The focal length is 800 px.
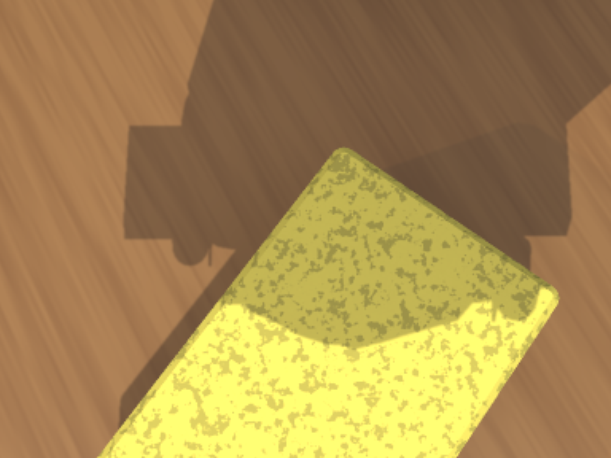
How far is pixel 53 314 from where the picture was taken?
218 mm

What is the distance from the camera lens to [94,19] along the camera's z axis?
0.791 ft

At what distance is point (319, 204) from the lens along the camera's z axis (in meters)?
0.192

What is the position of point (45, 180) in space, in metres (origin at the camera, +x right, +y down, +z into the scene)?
(-0.073, -0.014, 0.228)

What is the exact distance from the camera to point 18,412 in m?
0.211

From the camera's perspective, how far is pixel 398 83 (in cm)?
23.3

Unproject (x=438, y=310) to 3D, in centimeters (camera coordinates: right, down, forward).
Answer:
(3.1, 1.9, 18.4)

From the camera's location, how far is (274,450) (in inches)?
6.97

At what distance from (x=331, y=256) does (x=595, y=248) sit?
8.0 centimetres

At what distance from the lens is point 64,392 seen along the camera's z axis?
0.696ft

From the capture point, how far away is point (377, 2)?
0.789ft
